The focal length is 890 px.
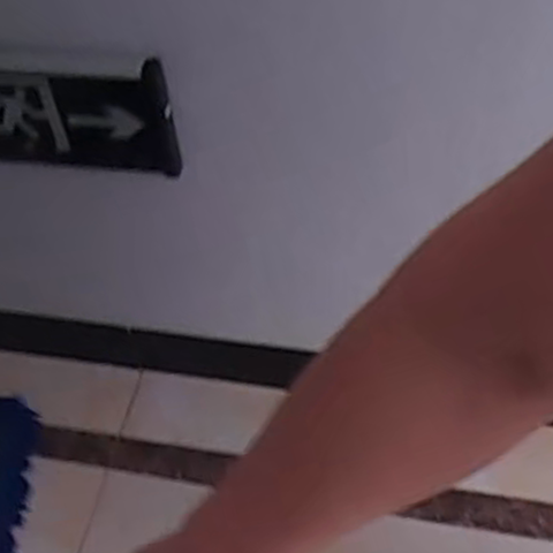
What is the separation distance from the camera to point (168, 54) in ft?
2.67

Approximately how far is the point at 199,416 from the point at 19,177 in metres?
0.42

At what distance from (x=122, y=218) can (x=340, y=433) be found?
706 mm

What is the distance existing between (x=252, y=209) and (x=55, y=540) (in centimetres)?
48.8

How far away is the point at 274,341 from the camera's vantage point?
3.745 feet

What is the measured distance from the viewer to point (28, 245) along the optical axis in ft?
3.49

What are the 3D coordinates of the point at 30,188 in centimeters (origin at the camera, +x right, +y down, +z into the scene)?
(-27.3, -9.8, 97.6)

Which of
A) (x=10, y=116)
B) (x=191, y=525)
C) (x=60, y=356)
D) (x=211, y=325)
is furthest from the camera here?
(x=60, y=356)

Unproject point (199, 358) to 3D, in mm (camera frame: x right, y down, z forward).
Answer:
(-104, 111, 1197)

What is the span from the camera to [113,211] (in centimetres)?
99.4

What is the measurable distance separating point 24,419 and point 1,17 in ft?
1.91

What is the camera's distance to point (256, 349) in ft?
3.79

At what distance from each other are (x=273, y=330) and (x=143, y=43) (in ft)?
1.44

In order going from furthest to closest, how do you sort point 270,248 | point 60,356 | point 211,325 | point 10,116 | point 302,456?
point 60,356 > point 211,325 > point 270,248 > point 10,116 > point 302,456

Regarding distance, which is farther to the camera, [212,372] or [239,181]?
[212,372]

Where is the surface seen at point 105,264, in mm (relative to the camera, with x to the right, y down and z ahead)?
(-209, -15, 1077)

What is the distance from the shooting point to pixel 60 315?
117.2 centimetres

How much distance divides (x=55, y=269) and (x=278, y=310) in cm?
28.2

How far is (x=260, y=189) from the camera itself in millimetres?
955

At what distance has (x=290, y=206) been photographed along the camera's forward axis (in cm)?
97.6

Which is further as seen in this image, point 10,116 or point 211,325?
point 211,325

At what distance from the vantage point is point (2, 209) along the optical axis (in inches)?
39.83

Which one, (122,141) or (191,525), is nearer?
(191,525)
